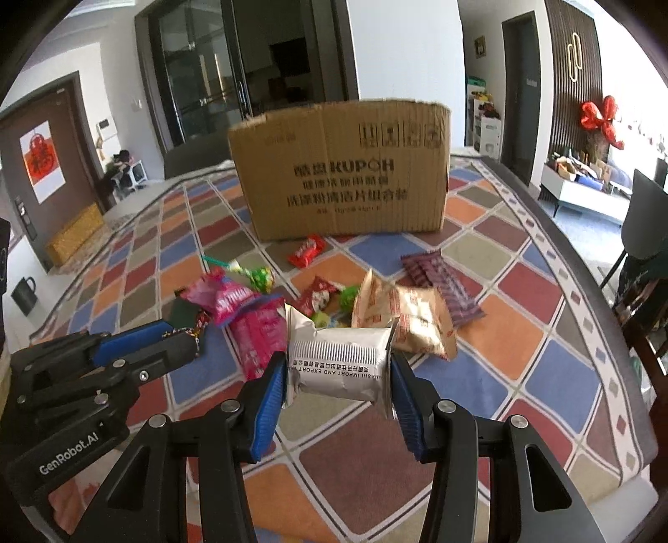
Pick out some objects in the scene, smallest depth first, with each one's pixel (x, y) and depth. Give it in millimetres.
- gold snack packet: [425, 325], 169 mm
- pink candy packet: [260, 331], 196 mm
- red wrapped candy: [315, 298], 212 mm
- purple snack packet: [429, 269], 236 mm
- green lollipop: [262, 279], 238 mm
- cardboard box: [350, 167], 240 mm
- red wrapped candy: [313, 245], 276 mm

